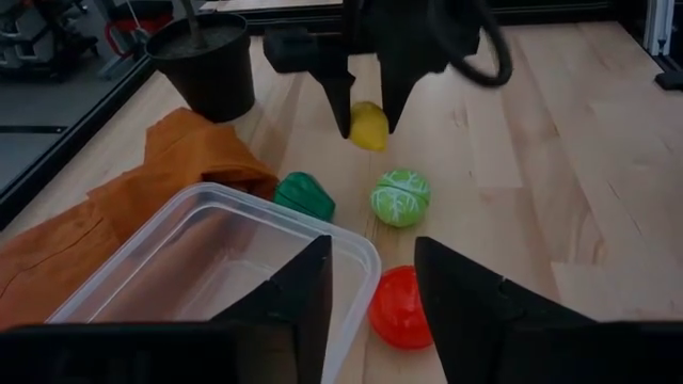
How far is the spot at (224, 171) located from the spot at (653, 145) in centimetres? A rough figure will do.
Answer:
About 42 cm
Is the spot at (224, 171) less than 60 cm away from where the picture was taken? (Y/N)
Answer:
Y
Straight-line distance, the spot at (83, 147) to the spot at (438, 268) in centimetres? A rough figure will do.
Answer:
About 51 cm
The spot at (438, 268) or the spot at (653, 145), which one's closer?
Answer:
The spot at (438, 268)
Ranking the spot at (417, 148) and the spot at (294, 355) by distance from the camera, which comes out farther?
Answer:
The spot at (417, 148)
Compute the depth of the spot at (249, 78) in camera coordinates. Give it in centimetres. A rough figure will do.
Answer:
About 44 cm
